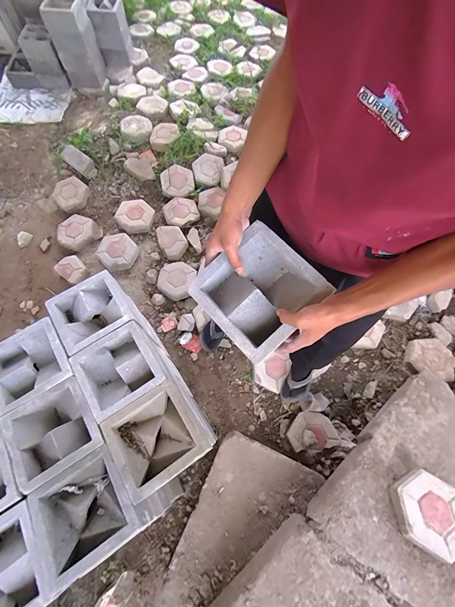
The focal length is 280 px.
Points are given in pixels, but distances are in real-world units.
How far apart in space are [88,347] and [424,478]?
1114mm

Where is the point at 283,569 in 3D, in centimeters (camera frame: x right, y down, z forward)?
(16.4, 78.1, 81.0)

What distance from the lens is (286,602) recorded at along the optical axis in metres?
0.783

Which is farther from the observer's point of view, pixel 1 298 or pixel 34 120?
pixel 34 120

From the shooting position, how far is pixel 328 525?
0.854m

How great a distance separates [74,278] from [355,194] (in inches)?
58.75

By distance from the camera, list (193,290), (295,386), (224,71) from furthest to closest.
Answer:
(224,71) → (295,386) → (193,290)

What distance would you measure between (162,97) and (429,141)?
2298 mm

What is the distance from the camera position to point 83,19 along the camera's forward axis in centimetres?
176.6

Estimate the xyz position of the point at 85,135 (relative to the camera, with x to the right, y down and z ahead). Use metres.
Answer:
(-0.888, -1.046, 1.717)

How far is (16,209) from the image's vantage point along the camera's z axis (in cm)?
162.1

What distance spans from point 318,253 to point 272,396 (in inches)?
36.17

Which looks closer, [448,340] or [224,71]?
[448,340]

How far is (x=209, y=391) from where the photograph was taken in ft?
4.213

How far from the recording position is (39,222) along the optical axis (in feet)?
5.253

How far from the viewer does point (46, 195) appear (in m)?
1.647

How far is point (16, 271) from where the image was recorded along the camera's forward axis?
4.947 feet

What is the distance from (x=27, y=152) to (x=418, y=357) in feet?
8.017

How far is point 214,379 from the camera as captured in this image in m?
1.309

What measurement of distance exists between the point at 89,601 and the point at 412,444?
1.302m

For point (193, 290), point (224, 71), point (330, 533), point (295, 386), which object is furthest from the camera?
point (224, 71)

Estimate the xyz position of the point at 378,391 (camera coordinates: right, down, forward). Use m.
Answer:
(0.684, 0.402, 1.251)
